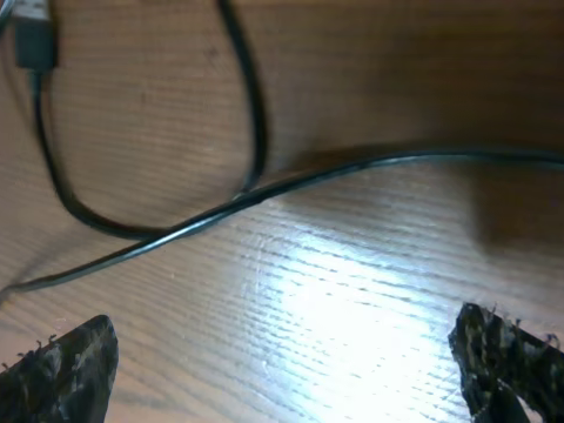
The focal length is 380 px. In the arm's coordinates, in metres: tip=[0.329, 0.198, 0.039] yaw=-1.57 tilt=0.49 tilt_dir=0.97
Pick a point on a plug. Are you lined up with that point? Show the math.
Plug: pixel (32, 54)
Spot straight below the gripper: (330, 286)
Error right in the image: about -0.144 m
Error up in the image: about 0.092 m
Image right, in the arm's axes = (cos(yaw), sin(yaw)) = (cos(-1.57), sin(-1.57)) = (0.001, -1.000)
Image up, in the arm's axes = (-sin(yaw), cos(yaw)) = (1.000, 0.001)
Move = error right * image right + error up * image up = -0.144 * (0.001, -1.000) + 0.092 * (1.000, 0.001) = (0.092, 0.144) m
Target = tip + move = (0.329, 0.198) + (0.092, 0.144) = (0.421, 0.342) m
Length of the move = sqrt(0.092^2 + 0.144^2) = 0.171 m
Lined up (within 0.02 m)? 0.171 >= 0.02, so no
